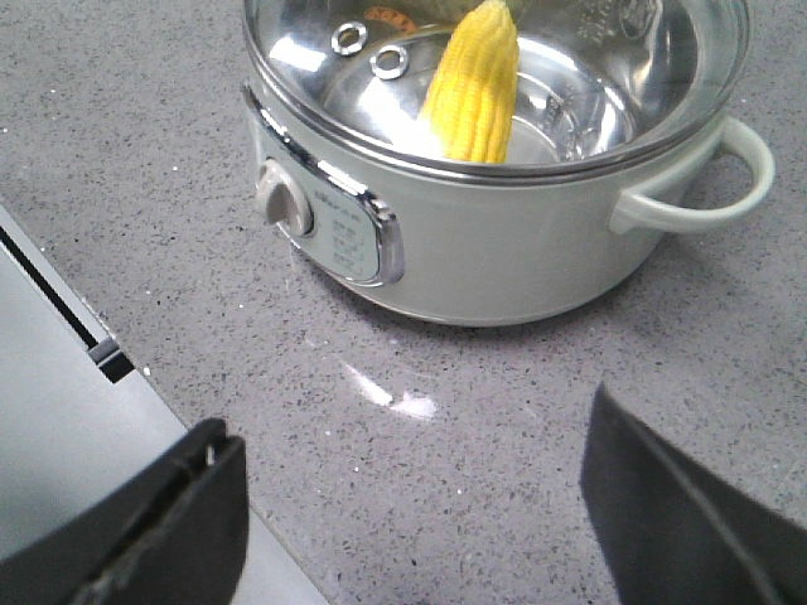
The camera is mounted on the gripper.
[INFO] the corn lateral offset from jaws: 3.1 centimetres right
[INFO] fingertip-to-knob distance: 20.4 centimetres
[INFO] end effector advance needed to reach the pot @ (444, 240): 15.9 centimetres
